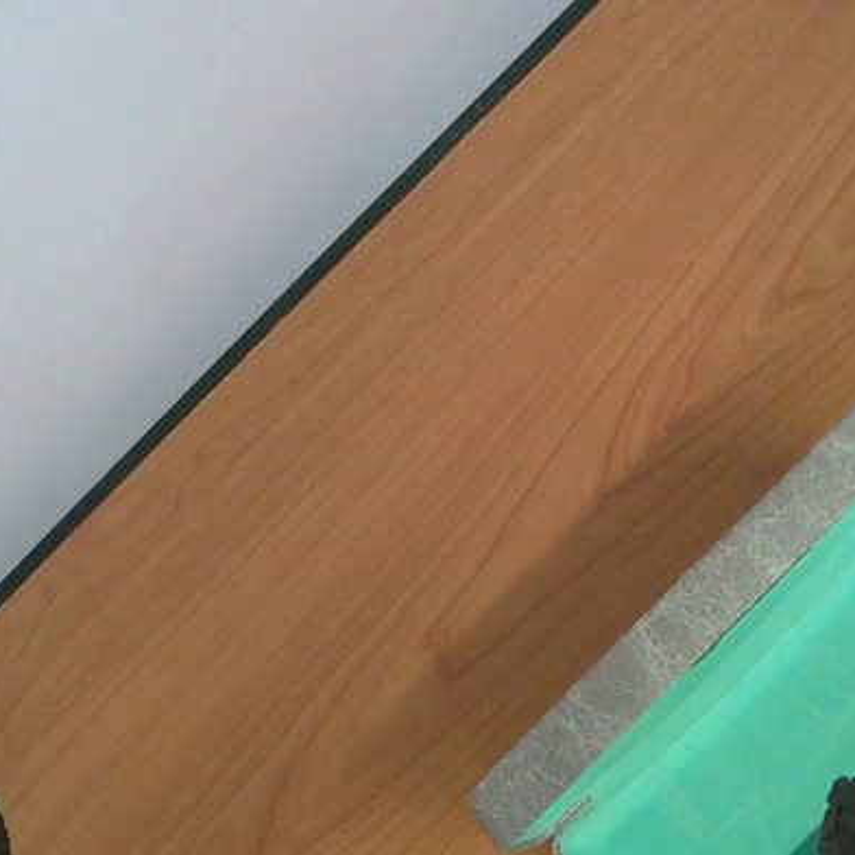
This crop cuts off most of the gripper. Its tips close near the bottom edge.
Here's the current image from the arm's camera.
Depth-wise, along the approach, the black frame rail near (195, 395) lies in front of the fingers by 37.7cm.
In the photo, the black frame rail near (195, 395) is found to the left of the gripper.
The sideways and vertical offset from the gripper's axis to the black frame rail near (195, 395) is 11.6cm left and 5.8cm down.
